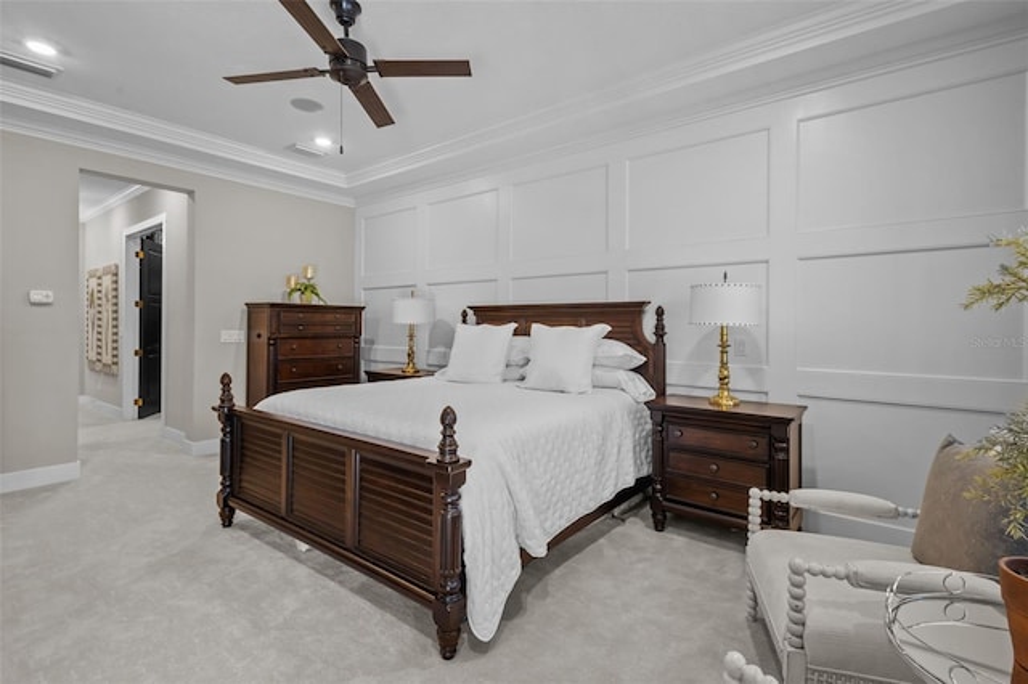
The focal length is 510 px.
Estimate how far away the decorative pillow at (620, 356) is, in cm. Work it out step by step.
Edges: (595, 352), (646, 358)
Real size ≈ 35.4 cm
Size in pixels = √((646 − 595)² + (358 − 352)²) = 51 px
Depth = focal length × real size / size in pixels = 510 × 35.4 / 51 = 354.0 cm
